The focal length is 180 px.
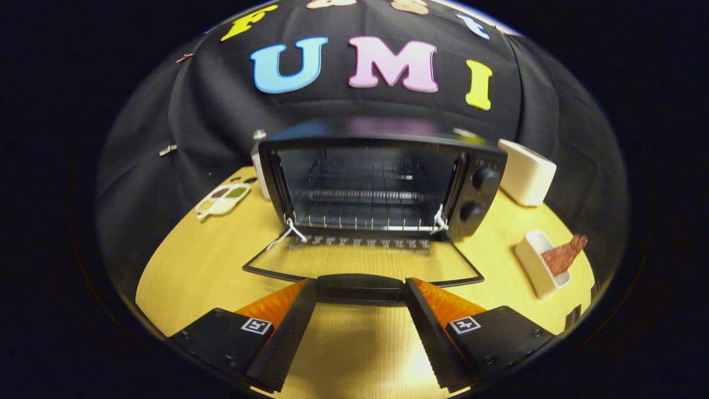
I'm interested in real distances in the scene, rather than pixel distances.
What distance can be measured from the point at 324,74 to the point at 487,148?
65.7cm

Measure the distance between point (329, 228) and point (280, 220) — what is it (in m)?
0.08

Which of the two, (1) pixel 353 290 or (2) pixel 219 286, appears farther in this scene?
(2) pixel 219 286

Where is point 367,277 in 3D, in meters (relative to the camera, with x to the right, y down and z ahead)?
(0.011, 0.082, 0.155)

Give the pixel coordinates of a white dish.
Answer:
(534, 266)

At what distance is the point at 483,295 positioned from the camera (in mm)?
169

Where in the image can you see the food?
(563, 255)

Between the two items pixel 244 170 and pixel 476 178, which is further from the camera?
pixel 244 170

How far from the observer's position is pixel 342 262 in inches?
9.76

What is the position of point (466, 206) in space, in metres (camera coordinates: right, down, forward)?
(0.157, 0.010, 0.224)

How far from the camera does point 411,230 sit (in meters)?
0.26

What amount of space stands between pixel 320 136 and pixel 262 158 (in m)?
0.09

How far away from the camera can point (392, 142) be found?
0.598 ft

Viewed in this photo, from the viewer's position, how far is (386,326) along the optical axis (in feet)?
0.51

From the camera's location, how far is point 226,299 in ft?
0.57

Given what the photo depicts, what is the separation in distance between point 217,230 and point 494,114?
1173 mm

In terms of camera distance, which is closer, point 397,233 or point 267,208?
point 397,233

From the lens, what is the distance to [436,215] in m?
0.25

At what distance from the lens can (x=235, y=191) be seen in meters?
0.44

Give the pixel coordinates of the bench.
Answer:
[192, 267]
